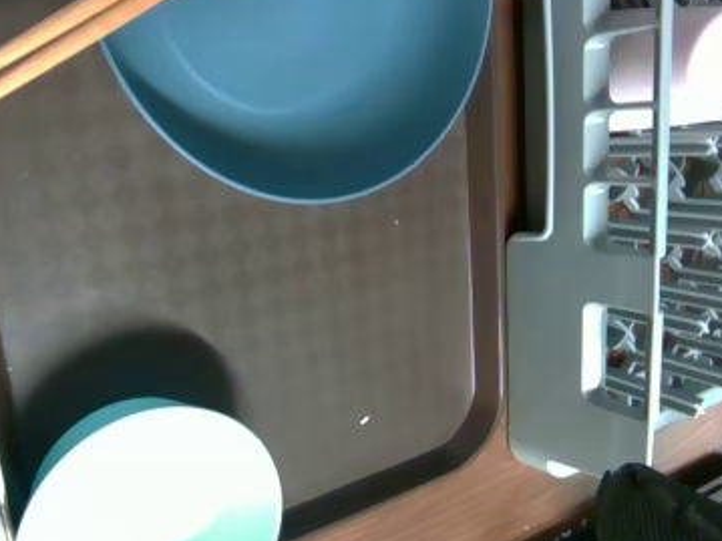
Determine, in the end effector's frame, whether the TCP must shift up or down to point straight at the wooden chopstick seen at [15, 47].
up
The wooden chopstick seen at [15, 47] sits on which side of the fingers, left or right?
left
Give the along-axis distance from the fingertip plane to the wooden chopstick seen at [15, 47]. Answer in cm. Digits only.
16.2
